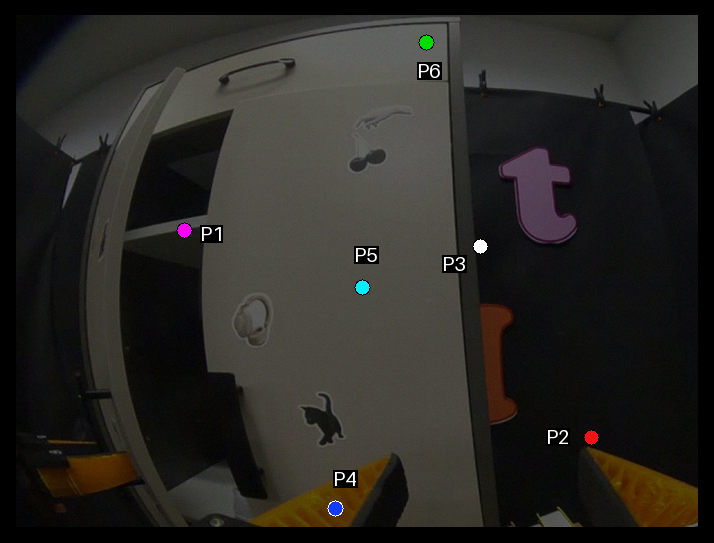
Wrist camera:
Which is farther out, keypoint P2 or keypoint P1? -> Keypoint P2.
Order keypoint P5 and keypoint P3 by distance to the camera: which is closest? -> Keypoint P5.
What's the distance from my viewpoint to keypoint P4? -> About 102 millimeters.
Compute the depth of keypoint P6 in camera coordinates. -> About 371 millimeters.
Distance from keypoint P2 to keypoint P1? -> About 906 millimeters.
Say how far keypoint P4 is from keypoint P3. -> About 724 millimeters.
